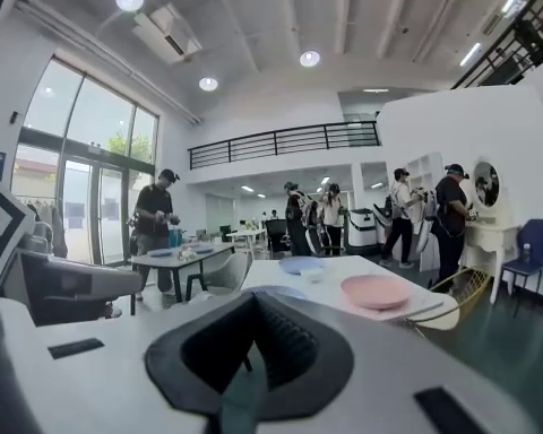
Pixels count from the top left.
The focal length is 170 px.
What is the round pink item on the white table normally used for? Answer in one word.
Serving
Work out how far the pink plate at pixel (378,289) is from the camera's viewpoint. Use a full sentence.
In camera coordinates, the pink plate at pixel (378,289) has a depth of 0.55 metres.
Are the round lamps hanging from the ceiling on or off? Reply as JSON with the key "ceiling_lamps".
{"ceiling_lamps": "on"}
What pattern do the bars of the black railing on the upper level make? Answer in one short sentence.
The bars run in horizontal lines between upright posts.
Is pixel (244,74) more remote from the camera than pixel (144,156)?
Yes
